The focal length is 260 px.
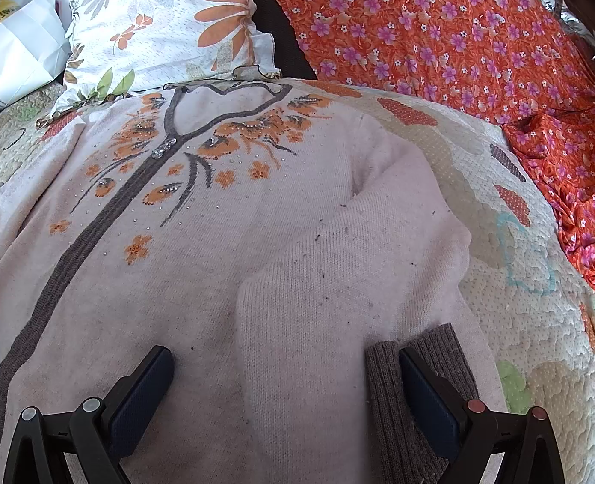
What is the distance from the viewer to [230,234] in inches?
5.45

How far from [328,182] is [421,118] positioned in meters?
0.234

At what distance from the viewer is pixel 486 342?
0.116 m

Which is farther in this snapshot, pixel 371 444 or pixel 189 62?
pixel 189 62

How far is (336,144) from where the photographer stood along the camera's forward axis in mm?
210

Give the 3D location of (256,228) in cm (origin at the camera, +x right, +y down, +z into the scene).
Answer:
(-2.2, -0.8, 14.3)

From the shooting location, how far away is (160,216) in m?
0.143

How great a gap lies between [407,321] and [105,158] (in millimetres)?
274

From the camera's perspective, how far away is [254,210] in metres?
0.151

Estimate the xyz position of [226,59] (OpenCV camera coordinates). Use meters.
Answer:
(-0.102, -0.283, 0.320)

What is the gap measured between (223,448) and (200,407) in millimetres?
19

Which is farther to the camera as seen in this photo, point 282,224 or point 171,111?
point 171,111

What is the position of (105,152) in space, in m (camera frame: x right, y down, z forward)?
(-0.191, -0.097, 0.202)

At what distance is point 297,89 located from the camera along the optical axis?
0.308 m

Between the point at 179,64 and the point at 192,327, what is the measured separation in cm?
39.2

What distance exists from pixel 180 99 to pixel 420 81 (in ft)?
1.331

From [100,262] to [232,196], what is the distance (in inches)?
3.53

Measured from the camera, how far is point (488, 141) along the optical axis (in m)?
0.317

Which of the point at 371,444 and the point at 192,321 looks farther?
the point at 192,321

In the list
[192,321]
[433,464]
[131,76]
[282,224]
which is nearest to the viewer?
[433,464]

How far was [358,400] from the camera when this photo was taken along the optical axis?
0.080 meters

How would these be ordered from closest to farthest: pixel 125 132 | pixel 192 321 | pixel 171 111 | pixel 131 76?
pixel 192 321, pixel 125 132, pixel 171 111, pixel 131 76

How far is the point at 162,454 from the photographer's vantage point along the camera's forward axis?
6.6cm
